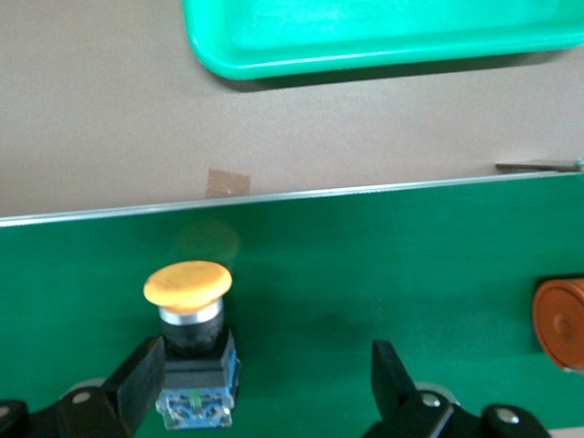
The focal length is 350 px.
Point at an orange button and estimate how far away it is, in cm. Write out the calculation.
Pixel: (558, 303)
Opposite edges: (558, 280), (558, 365)
Size in pixels = 365 - 280 = 85 px
True size ≈ 4.4 cm
Distance = focal length × true size / size in pixels = 350 × 4.4 / 85 = 18.1 cm
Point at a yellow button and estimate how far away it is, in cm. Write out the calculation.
Pixel: (183, 287)
Opposite edges: (146, 297), (231, 276)
Size in pixels = √((231 - 146)² + (297 - 276)²) = 88 px
True size ≈ 3.9 cm
Distance = focal length × true size / size in pixels = 350 × 3.9 / 88 = 15.5 cm
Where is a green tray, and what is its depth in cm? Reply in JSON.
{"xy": [242, 38], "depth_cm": 22.3}
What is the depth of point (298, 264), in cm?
17.9
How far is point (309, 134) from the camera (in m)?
0.24
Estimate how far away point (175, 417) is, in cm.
16.4
